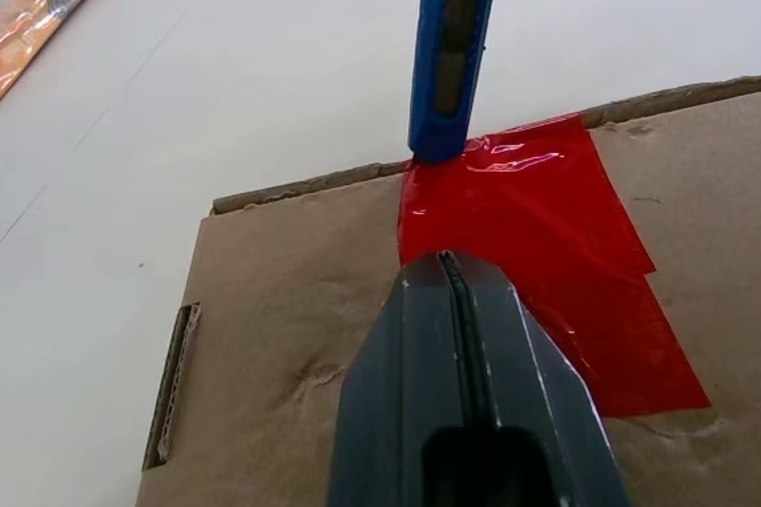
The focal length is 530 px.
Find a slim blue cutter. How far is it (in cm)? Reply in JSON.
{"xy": [450, 35], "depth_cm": 9.9}
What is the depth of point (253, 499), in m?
0.082
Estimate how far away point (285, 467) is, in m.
0.085
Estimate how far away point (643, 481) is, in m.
0.076
